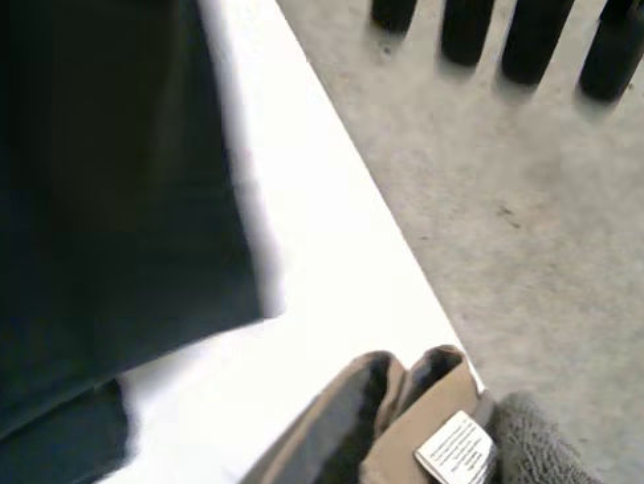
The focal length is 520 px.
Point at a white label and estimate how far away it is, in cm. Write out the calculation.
Pixel: (459, 451)
Edges: (436, 431), (486, 479)
Span in pixels = sqrt((486 - 436)**2 + (479 - 431)**2) = 69 px
Actual span ~ 2.9 cm
Depth = focal length * actual span / span in pixels = 520 * 2.9 / 69 = 21.9 cm
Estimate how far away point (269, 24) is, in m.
0.491
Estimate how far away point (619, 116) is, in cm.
48.9
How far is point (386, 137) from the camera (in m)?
0.545
